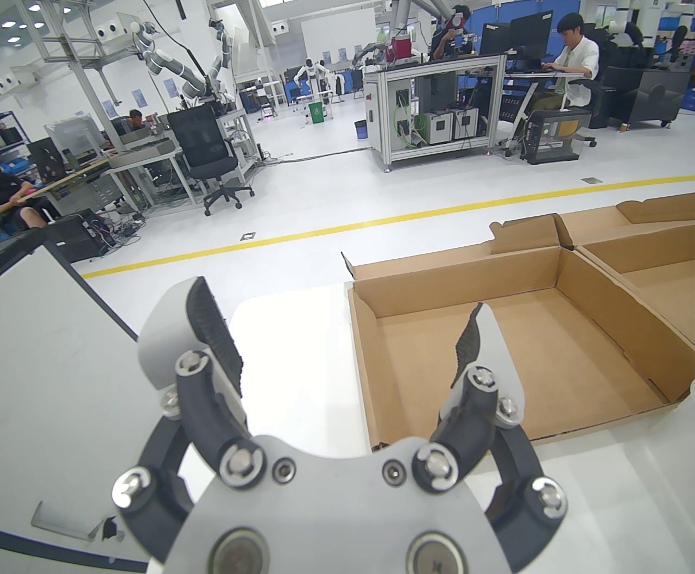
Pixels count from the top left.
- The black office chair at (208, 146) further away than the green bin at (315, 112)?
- nope
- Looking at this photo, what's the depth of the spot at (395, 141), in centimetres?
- 299.2 centimetres
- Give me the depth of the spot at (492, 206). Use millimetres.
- 2065 millimetres
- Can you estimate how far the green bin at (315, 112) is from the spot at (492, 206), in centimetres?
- 514.5 centimetres
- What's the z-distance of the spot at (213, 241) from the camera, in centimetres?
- 248.0 centimetres
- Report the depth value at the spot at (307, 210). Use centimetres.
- 259.6 centimetres
